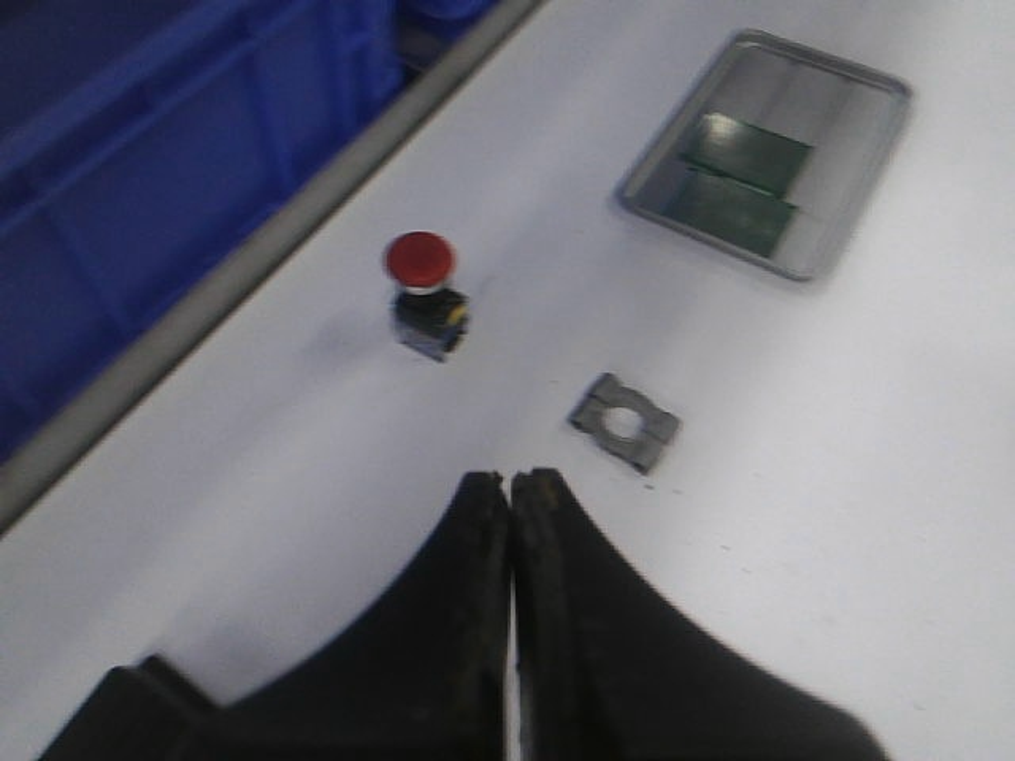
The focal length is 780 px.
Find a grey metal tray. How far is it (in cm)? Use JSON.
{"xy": [763, 167], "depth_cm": 59.1}
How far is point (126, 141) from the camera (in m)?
0.353
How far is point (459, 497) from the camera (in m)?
0.100
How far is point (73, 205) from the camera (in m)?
0.353
